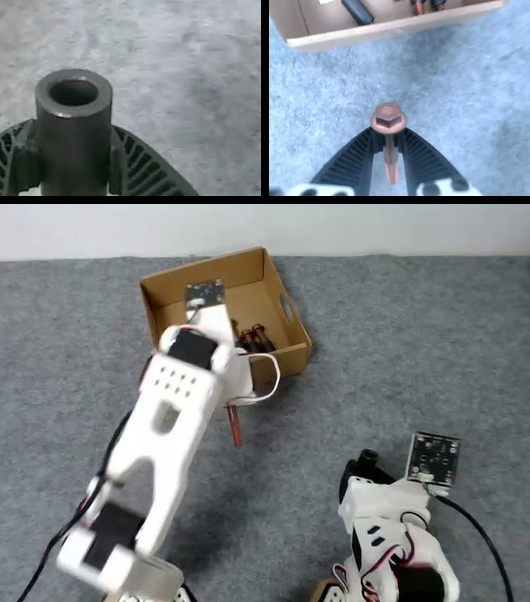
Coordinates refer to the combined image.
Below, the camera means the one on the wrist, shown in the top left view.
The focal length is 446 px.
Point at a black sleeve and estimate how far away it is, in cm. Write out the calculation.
Pixel: (72, 139)
Edges: (36, 142), (110, 142)
Size in pixels = 110 - 36 = 74 px
Real size: about 2.0 cm
Distance = focal length * real size / size in pixels = 446 * 2.0 / 74 = 12.1 cm
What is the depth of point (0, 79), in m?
0.26
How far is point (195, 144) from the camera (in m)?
0.22
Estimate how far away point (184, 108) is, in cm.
22.8
